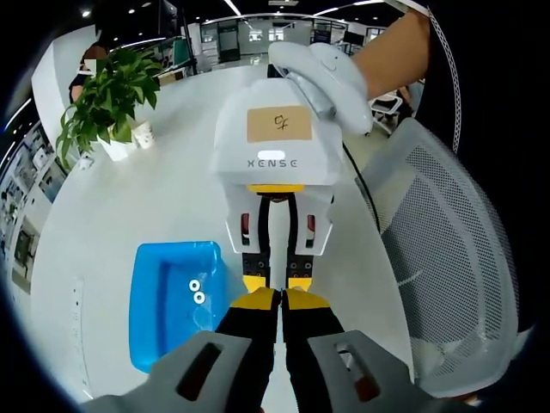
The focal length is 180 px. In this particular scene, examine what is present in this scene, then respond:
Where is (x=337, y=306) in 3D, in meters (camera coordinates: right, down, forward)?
(0.072, 0.124, 0.194)

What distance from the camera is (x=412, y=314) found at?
18.5cm

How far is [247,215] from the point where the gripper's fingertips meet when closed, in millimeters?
66

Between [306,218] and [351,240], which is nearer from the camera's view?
[306,218]

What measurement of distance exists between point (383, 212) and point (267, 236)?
0.784ft

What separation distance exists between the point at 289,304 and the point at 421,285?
0.788 feet

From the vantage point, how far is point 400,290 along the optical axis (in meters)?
0.222

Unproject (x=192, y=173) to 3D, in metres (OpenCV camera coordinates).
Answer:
(-0.176, -0.069, 0.337)

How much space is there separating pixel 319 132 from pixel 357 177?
11.63 inches

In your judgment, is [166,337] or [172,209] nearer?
[166,337]

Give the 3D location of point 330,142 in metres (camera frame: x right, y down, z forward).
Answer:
(0.022, -0.028, 0.074)

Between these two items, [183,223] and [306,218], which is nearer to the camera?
[306,218]

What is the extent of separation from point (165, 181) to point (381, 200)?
428mm

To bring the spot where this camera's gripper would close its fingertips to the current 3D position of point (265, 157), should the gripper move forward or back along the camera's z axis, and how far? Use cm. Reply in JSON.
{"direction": "back", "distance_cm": 4.7}

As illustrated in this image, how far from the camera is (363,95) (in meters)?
0.062

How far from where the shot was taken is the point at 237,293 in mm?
206

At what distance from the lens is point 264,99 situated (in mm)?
68

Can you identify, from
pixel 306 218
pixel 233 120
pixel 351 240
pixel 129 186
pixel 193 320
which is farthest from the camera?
pixel 129 186

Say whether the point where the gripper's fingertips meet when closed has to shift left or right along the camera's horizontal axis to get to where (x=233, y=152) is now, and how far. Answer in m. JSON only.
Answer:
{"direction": "left", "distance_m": 0.022}

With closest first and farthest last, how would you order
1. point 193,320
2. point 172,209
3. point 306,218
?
point 306,218
point 193,320
point 172,209

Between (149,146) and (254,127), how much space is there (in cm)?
53.5

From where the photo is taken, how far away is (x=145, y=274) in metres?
0.180

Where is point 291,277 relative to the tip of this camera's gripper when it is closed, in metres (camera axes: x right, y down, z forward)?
(0.007, 0.002, 0.032)

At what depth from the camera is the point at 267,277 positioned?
5.93 inches

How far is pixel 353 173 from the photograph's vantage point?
33.4cm

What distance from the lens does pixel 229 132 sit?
7.0cm

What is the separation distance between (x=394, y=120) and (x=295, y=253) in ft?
8.333
